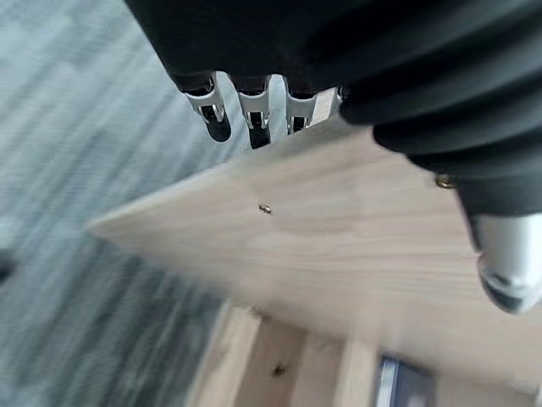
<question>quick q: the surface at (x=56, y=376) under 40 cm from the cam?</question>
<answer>No</answer>
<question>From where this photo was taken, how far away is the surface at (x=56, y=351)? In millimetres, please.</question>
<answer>537 mm</answer>
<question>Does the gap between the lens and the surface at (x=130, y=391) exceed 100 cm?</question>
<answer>No</answer>
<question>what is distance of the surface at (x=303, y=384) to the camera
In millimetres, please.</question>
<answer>644 mm</answer>
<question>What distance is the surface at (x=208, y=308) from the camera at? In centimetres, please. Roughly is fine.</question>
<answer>75 cm</answer>
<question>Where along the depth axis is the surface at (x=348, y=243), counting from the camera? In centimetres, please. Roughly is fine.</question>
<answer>18 cm</answer>
